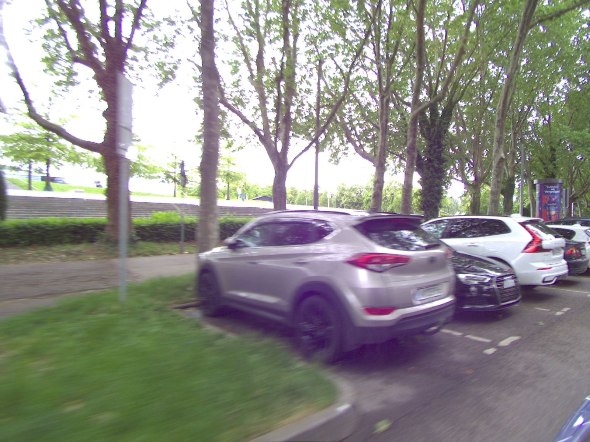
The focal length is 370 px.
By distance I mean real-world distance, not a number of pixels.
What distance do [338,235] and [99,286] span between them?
615 cm

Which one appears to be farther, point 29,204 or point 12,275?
point 29,204

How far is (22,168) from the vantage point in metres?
37.7

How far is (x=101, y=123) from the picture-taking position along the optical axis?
11725 mm

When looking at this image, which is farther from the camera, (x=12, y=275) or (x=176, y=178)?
(x=176, y=178)

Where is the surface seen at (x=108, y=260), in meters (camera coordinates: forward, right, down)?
(10.99, -5.50, 1.13)

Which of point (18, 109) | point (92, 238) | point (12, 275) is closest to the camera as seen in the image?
point (18, 109)

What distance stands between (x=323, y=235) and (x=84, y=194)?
27.4 metres

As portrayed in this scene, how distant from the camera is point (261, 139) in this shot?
17527mm

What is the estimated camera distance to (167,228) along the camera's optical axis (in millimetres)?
15026

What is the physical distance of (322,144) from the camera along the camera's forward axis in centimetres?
2360

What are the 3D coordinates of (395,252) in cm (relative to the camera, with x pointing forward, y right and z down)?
(364, 101, 30)

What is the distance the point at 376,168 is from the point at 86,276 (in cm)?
1688

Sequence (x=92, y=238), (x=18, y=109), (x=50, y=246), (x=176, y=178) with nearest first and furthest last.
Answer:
(x=18, y=109)
(x=50, y=246)
(x=92, y=238)
(x=176, y=178)

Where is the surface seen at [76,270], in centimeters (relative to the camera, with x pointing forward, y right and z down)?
(932, -547, 120)

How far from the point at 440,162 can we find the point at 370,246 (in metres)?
24.5

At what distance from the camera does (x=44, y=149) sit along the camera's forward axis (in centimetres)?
2780

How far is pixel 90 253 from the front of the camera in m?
11.8

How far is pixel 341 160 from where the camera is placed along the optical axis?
3271 centimetres

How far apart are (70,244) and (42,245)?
1.15 m

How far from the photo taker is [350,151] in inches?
1268

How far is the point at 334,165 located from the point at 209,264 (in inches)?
1071
